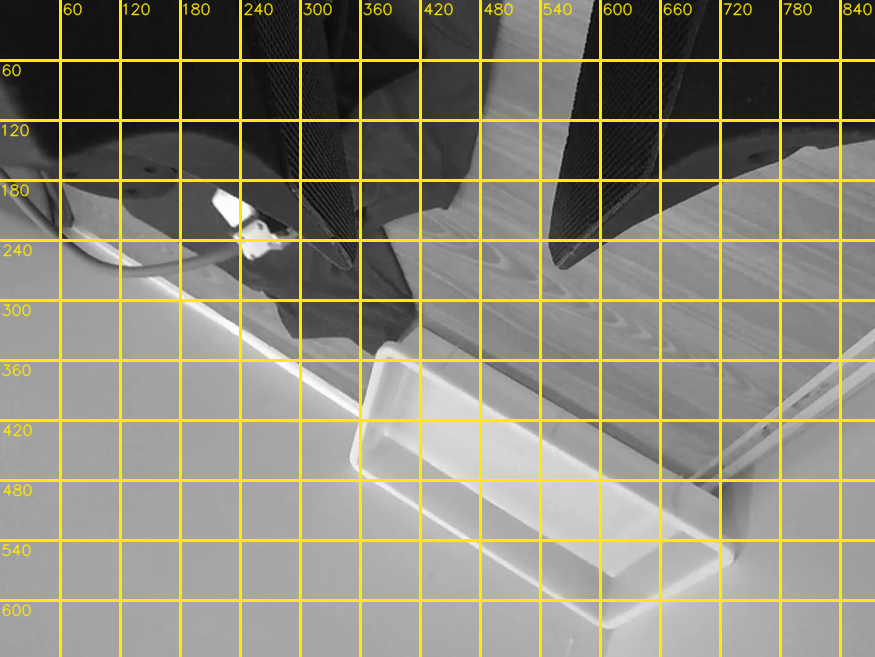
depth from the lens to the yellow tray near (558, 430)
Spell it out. five hundred nine millimetres
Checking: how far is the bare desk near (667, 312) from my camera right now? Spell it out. four hundred twenty-six millimetres
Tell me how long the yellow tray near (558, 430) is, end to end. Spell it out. three hundred seventy-six millimetres
